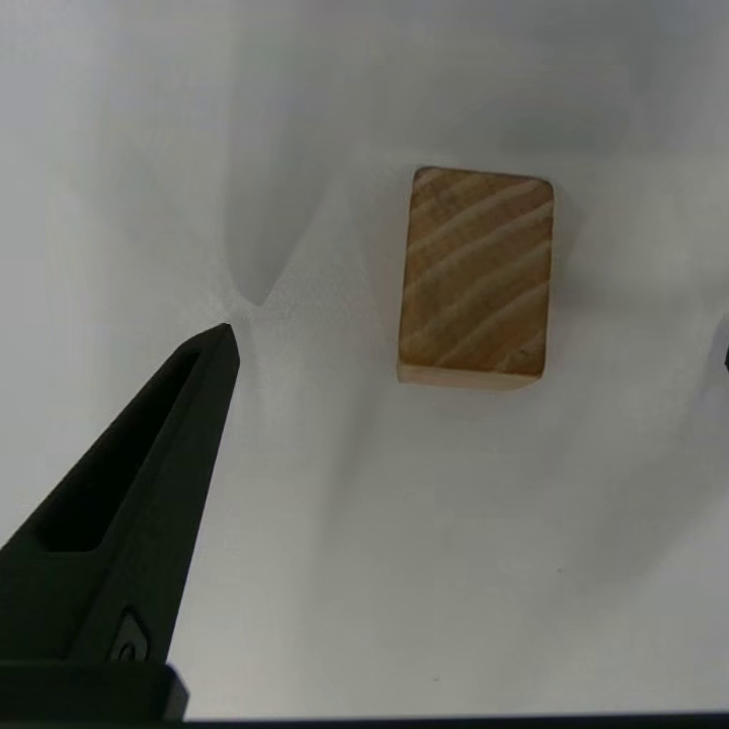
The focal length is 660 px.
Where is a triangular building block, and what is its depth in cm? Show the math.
Pixel: (476, 276)
Edge pixels: (404, 273), (550, 283)
Size in pixels = sqrt((550 - 404)^2 + (283 - 273)^2) = 146 px
Real size ≈ 2.5 cm
Depth = focal length * real size / size in pixels = 660 * 2.5 / 146 = 11.3 cm
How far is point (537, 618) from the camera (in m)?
0.21
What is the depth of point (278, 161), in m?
0.12
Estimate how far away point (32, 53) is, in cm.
10.5
